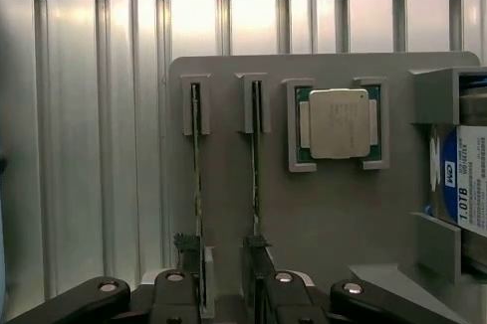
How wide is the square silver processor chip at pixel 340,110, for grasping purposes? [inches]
1.5
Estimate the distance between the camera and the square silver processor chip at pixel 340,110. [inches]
9.5
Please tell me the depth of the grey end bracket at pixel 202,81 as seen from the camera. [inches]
9.1
